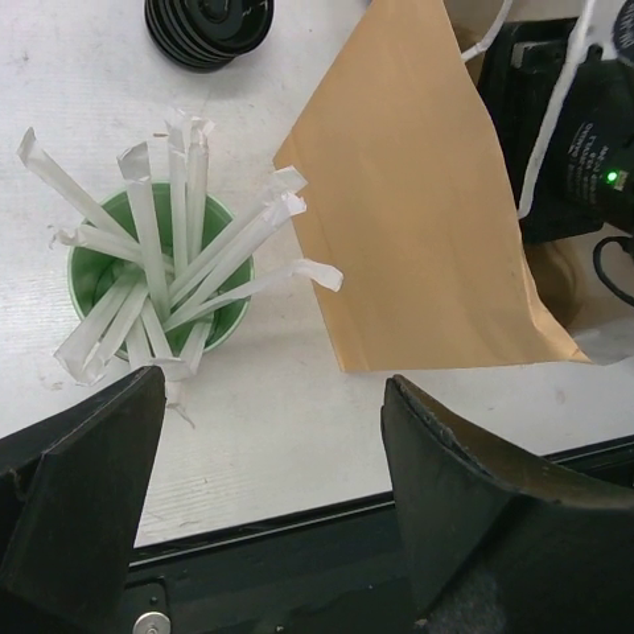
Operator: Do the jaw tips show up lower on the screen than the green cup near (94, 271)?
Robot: Yes.
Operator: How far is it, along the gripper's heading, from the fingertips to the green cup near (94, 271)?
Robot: About 0.147 metres, forward only.
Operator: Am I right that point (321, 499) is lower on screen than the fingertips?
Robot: Yes.
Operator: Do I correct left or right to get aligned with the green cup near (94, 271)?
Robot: It's left for the green cup near (94, 271).
